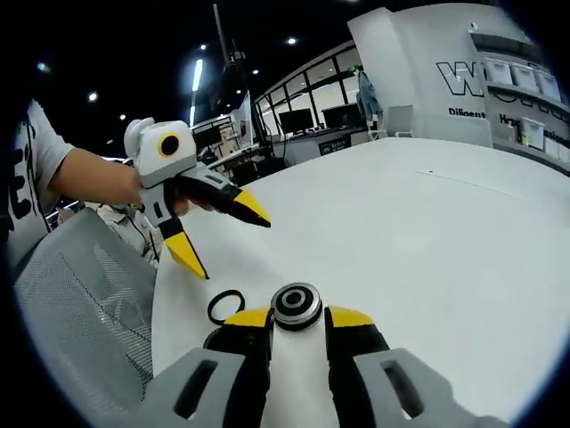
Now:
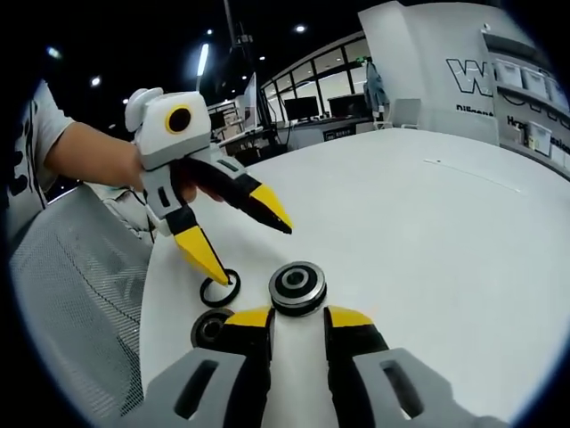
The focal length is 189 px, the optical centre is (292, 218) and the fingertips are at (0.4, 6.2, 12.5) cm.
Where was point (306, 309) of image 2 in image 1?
[304, 325]
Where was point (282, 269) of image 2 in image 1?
[282, 290]
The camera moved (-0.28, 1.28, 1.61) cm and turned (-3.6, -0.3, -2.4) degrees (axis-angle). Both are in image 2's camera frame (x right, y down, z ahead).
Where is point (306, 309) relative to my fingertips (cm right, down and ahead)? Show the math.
Match in image 1: (304, 325)
Lens distortion: too large to triangulate
Estimated depth ~ 12.0 cm
Right of the camera ~ 0.9 cm
Down from the camera ~ 6.3 cm
Offset = (right, down, depth) - fingertips = (0.9, 6.3, 12.0) - (0.4, 6.2, 12.5) = (0.5, 0.1, -0.5) cm
Between the fingers? yes
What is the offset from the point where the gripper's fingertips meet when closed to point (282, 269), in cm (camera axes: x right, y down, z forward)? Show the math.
Match in image 1: (282, 290)
Lens distortion: small
Without the rotation = (282, 290) rotated by (3.6, 0.3, 2.4) degrees = (280, 276)
Shift in y = 276 - 269 = 7 px, too small to triangulate
Estimated depth ~ 14.5 cm
Right of the camera = (x - centre x) * depth / focal length = (282 - 292) * 14.5 / 189 = -0.8 cm
Down from the camera = (y - centre y) * depth / focal length = (269 - 218) * 14.5 / 189 = 3.9 cm
Offset = (right, down, depth) - fingertips = (-0.8, 3.9, 14.5) - (0.4, 6.2, 12.5) = (-1.2, -2.3, 2.0) cm
Between the fingers? no
